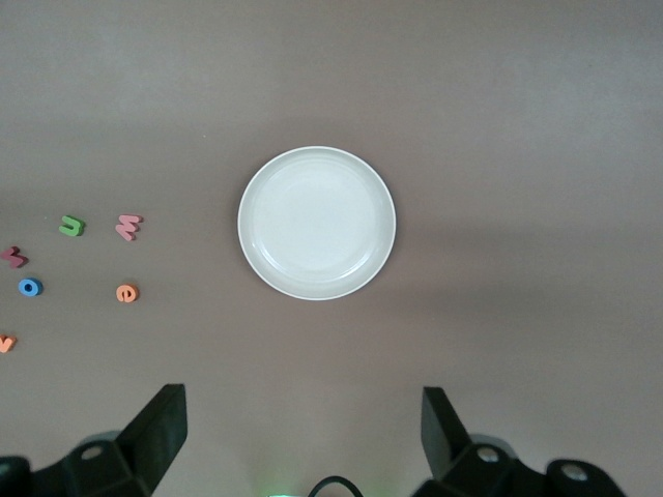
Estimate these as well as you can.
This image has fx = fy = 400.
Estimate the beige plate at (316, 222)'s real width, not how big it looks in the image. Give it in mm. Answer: My estimate is 200 mm.
